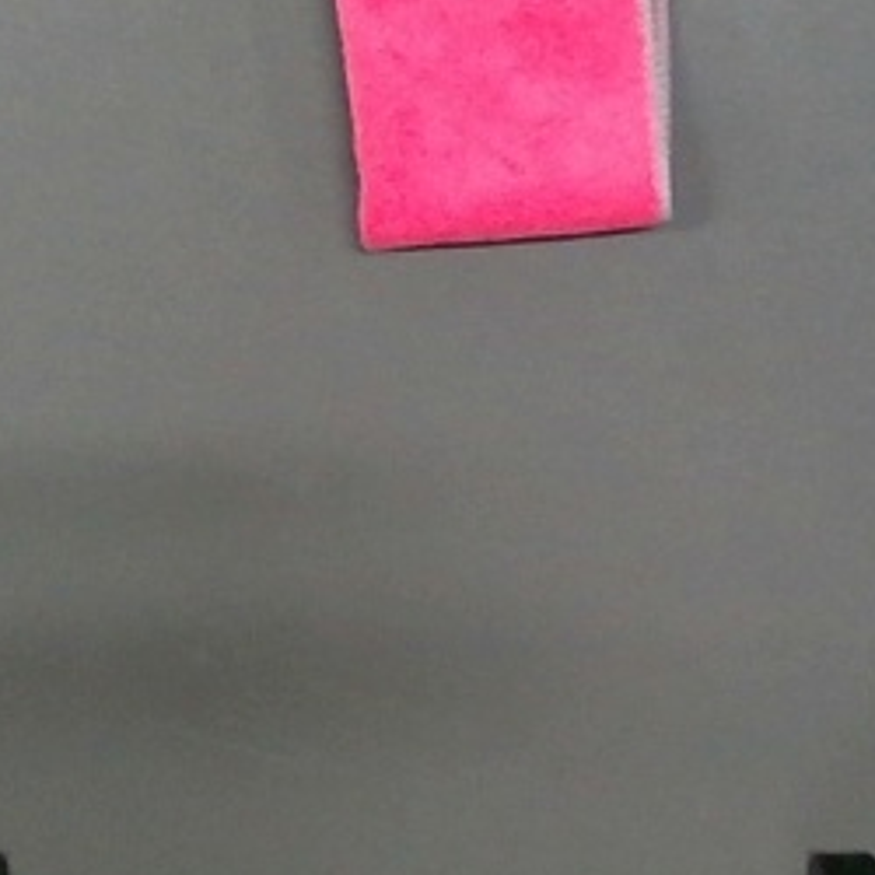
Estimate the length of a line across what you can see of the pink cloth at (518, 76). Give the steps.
Physical size ~ 12.1 cm
Edge pixels: (347, 90), (664, 65)
Apparent size = sqrt((664 - 347)**2 + (90 - 65)**2) = 318 px
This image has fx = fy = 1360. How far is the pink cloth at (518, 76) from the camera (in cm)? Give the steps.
Depth = focal length * physical size / apparent size = 1360 * 12.1 / 318 = 51.7 cm
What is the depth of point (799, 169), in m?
0.53
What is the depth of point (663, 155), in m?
0.52
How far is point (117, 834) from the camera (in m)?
0.62
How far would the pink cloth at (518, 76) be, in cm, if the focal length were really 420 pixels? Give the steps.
Depth = focal length * physical size / apparent size = 420 * 12.1 / 318 = 16.0 cm
